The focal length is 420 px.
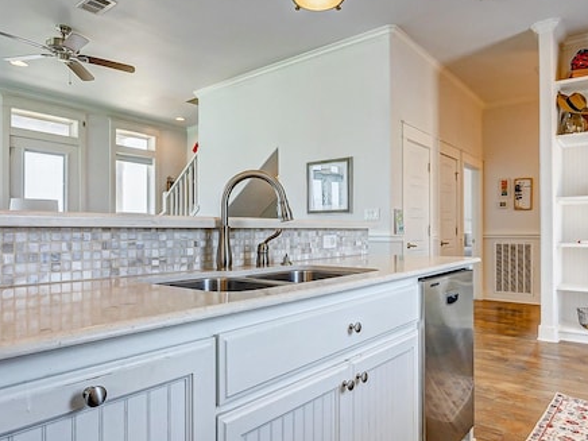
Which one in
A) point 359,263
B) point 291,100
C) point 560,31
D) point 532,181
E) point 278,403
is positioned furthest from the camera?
point 532,181

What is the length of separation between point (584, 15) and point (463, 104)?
1996 mm

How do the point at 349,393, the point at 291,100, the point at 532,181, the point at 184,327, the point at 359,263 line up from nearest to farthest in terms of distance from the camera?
the point at 184,327, the point at 349,393, the point at 359,263, the point at 291,100, the point at 532,181

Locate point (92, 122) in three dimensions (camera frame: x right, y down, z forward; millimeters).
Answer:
(-3141, -1526, 6973)

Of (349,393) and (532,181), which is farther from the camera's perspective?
(532,181)

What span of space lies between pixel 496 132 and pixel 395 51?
3.01m

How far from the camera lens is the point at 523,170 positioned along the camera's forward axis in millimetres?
5879

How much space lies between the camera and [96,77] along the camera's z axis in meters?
5.72

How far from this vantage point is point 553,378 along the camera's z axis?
2.75 meters

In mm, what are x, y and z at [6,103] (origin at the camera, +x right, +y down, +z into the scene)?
(-3868, -1566, 6094)

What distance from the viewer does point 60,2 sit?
3.86 m

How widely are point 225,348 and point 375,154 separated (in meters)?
3.43

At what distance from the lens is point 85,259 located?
50.3 inches

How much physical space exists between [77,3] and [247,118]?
2030 mm

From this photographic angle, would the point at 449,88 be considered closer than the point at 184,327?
No

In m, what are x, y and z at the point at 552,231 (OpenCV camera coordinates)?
(2.38, 0.10, 3.75)

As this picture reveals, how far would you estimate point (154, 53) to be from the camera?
4887mm

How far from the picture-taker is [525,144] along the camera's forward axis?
593cm

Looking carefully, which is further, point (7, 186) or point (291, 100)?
point (7, 186)

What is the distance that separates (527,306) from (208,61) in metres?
5.06

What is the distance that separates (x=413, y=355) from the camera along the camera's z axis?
1.45m

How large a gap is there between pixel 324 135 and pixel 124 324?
12.9ft

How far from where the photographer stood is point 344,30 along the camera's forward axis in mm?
4077
